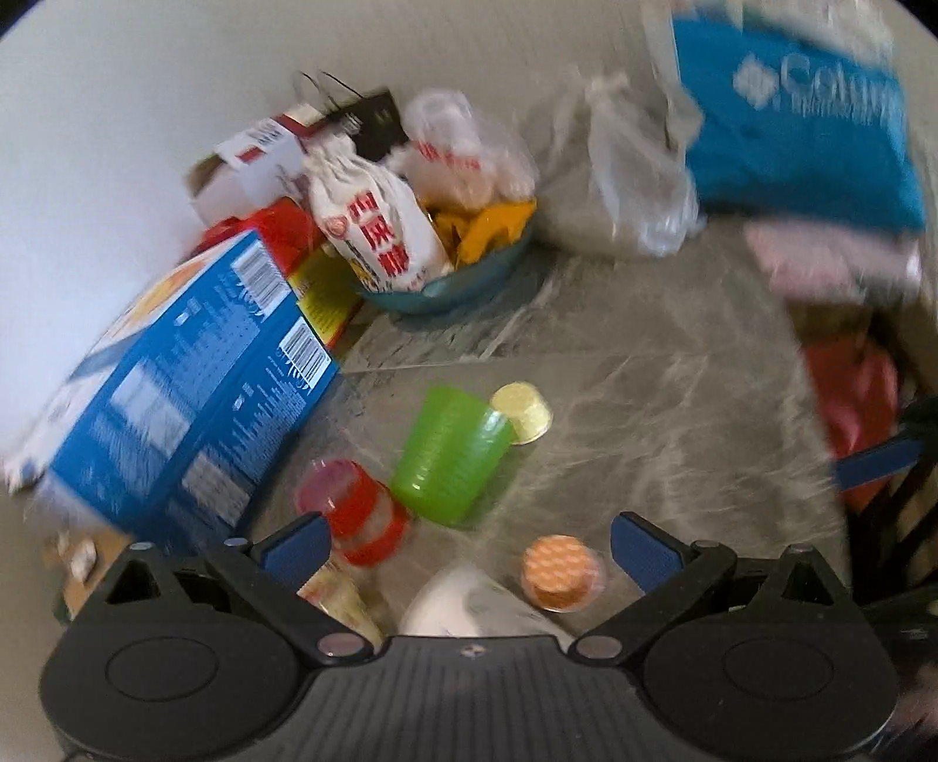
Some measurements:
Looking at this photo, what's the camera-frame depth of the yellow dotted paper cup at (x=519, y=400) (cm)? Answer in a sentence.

From the lens, the yellow dotted paper cup at (x=519, y=400) is about 34.8 cm away.

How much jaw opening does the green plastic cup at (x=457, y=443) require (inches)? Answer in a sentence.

To grasp the green plastic cup at (x=457, y=443), the gripper must open about 2.6 in.

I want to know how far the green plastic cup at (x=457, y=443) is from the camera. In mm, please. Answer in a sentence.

Along the camera's viewing axis, the green plastic cup at (x=457, y=443) is 304 mm out.

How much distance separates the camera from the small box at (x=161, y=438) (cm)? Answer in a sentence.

The small box at (x=161, y=438) is at a depth of 31.0 cm.

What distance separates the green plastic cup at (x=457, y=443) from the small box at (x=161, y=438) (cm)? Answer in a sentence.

From the green plastic cup at (x=457, y=443) to the small box at (x=161, y=438) it is 25.7 cm.

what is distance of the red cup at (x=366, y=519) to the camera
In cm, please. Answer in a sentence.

Along the camera's viewing axis, the red cup at (x=366, y=519) is 30.4 cm out.

